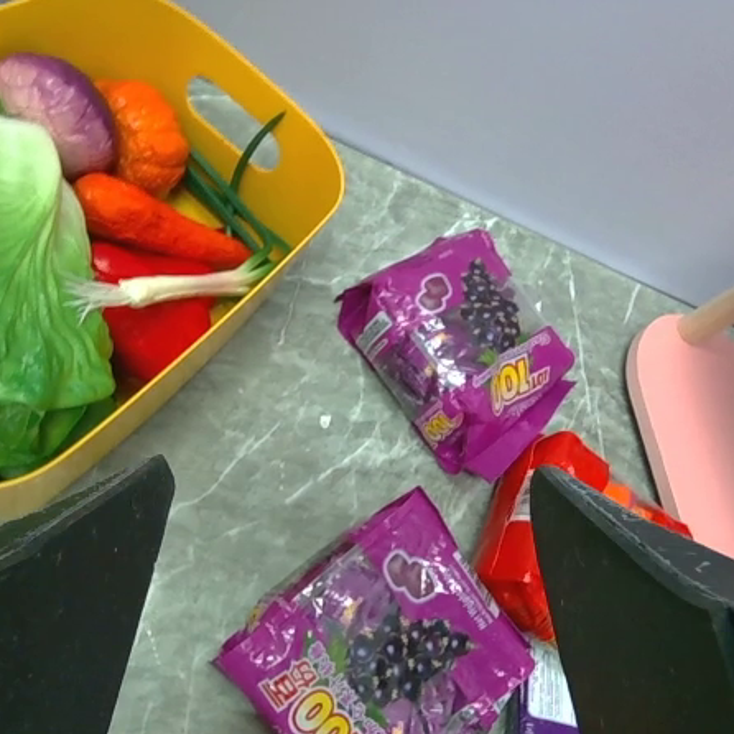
The left/right gap between the gripper fingers and the purple bag @ <380, 659> measures 1.0 cm right.
The red candy bag @ <509, 568> lies to the gripper's right.
For the fingertips to be even with the red candy bag @ <509, 568>, the arm must advance 9.8 cm.
